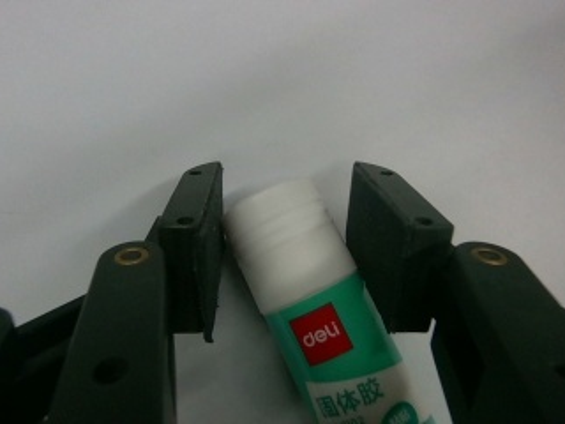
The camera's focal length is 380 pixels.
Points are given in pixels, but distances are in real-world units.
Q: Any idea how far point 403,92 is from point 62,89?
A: roughly 0.106 metres
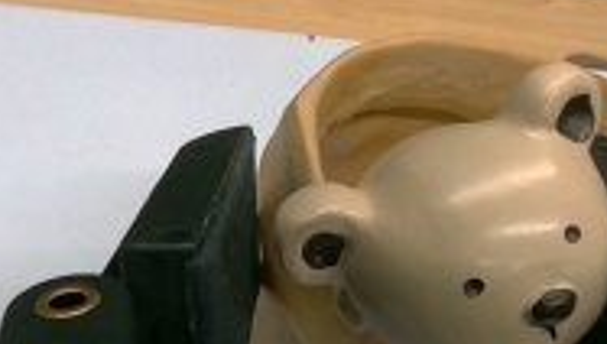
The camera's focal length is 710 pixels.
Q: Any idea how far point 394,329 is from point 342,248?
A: roughly 0.009 metres
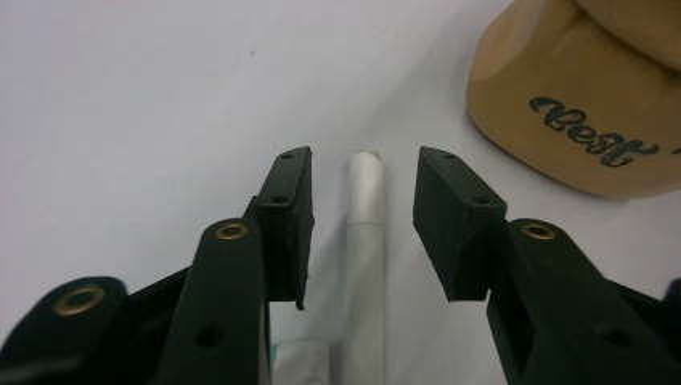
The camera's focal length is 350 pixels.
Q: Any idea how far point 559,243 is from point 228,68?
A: roughly 0.141 metres
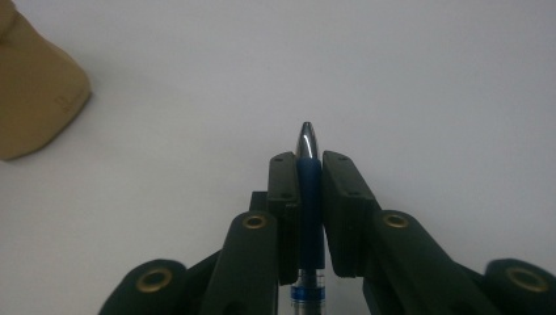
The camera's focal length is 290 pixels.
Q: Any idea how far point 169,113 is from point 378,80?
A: roughly 0.141 metres
